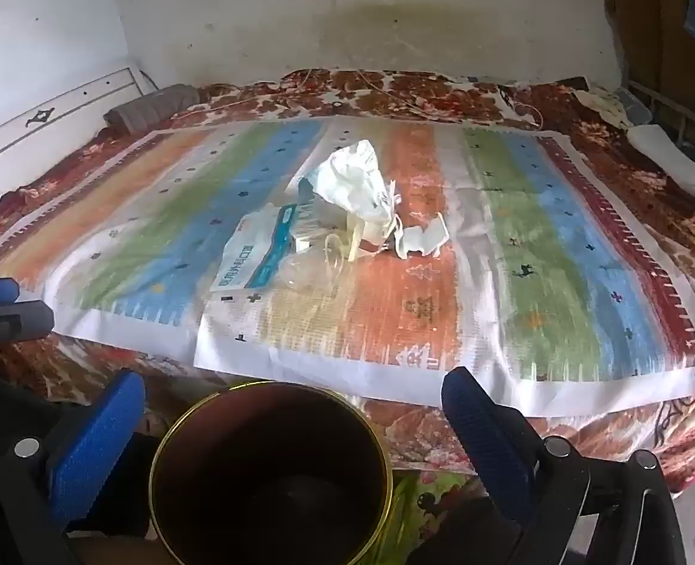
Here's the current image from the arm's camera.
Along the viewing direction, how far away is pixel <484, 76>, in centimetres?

117.6 centimetres

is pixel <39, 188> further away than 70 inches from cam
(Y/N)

N

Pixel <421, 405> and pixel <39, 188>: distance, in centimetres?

118.9 centimetres

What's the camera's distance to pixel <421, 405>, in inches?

14.8 inches

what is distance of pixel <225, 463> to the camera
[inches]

17.6 inches

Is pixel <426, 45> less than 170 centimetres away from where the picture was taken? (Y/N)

Y

